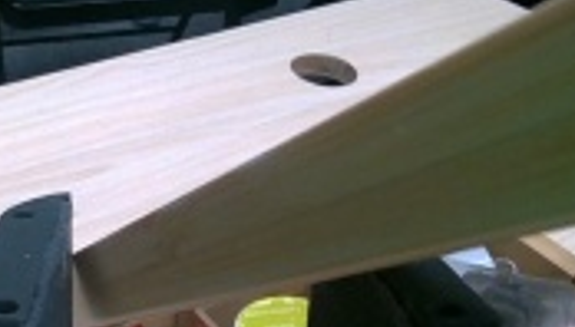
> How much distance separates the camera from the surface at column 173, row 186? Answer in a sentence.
The surface at column 173, row 186 is at a depth of 41.7 cm.
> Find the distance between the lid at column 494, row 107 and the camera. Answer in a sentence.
From where the picture was taken, the lid at column 494, row 107 is about 5.3 cm away.
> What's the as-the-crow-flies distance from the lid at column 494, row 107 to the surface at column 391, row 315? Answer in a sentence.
The segment joining the lid at column 494, row 107 and the surface at column 391, row 315 has a length of 3.7 cm.
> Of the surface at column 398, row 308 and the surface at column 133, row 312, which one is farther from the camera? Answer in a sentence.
Looking at the surface at column 133, row 312 and the surface at column 398, row 308, the one further back is the surface at column 133, row 312.
